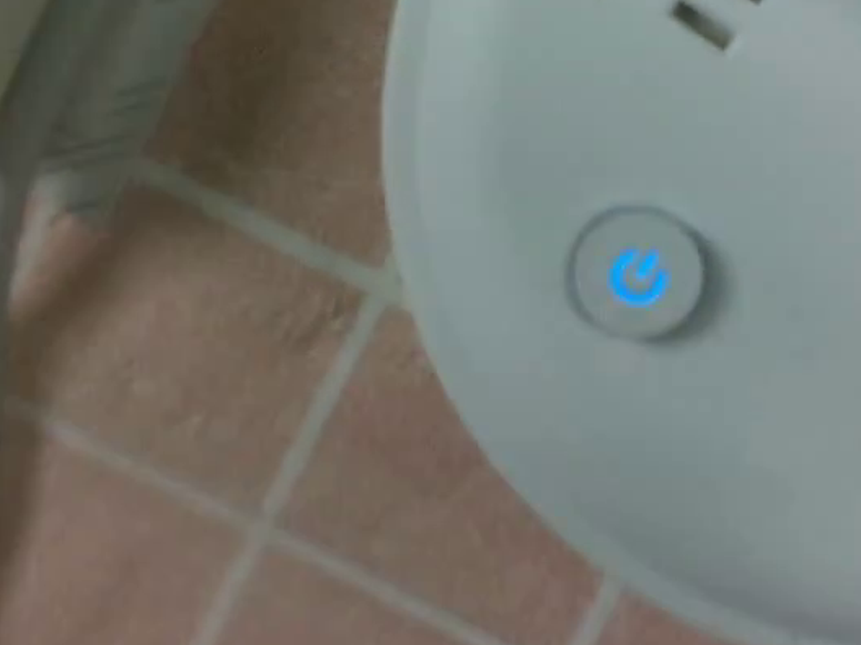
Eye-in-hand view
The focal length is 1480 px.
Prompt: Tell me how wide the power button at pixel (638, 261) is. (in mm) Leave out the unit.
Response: 15

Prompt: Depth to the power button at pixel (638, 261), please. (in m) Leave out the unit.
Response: 0.168

